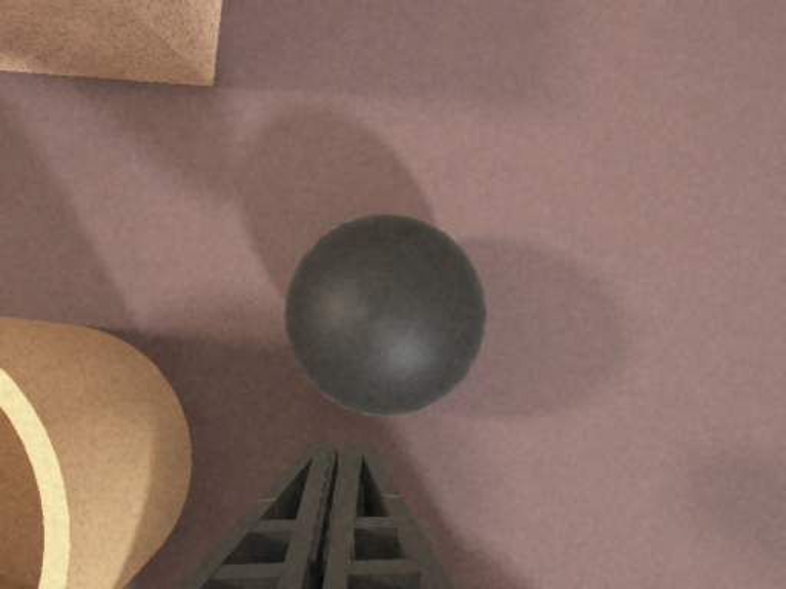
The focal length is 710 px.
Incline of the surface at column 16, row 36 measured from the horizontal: 90°
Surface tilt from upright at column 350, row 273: 66°
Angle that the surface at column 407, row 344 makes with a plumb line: 67°
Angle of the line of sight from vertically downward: 5°
